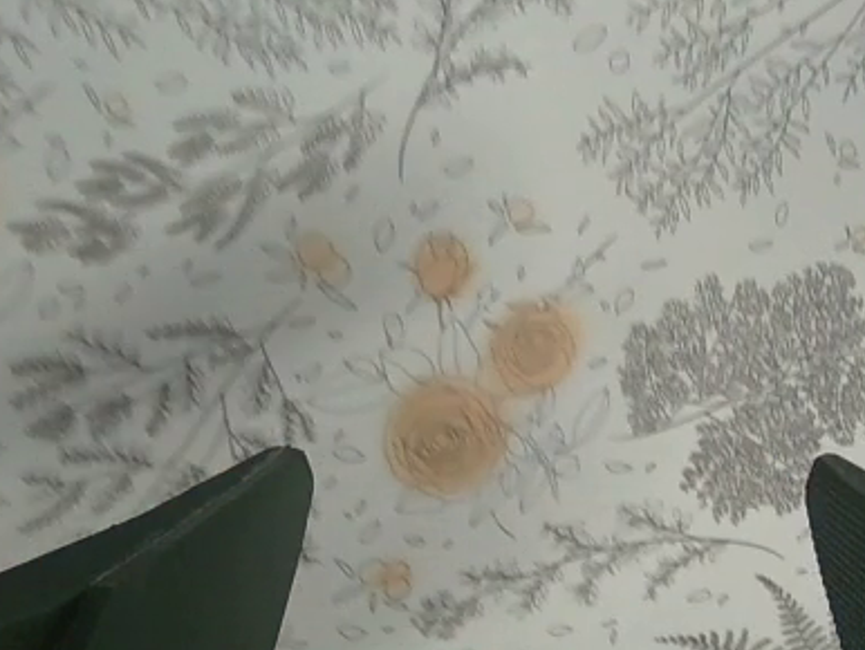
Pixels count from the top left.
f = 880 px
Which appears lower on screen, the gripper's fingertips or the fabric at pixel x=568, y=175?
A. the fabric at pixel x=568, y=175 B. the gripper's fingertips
B
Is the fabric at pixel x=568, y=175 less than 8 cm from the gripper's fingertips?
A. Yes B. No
B
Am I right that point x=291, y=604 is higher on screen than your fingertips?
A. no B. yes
A
